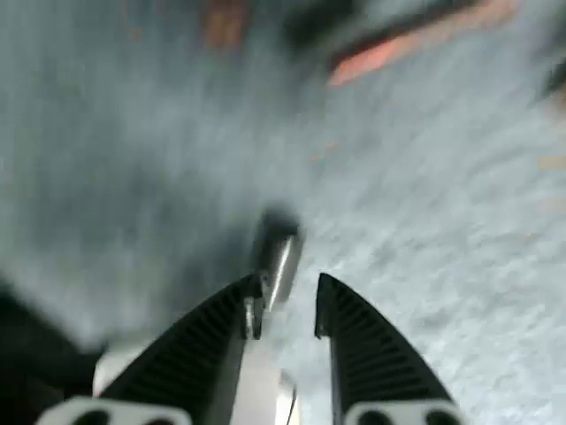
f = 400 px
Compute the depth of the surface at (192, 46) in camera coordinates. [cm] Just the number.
16.0
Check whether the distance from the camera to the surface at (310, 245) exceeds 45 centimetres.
No.
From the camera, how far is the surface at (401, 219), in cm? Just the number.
18.2
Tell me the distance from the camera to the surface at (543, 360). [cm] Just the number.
20.9
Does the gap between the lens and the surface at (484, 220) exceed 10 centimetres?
Yes.
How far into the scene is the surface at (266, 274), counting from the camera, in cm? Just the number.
19.2
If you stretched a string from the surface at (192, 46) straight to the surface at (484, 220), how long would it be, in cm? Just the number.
14.6
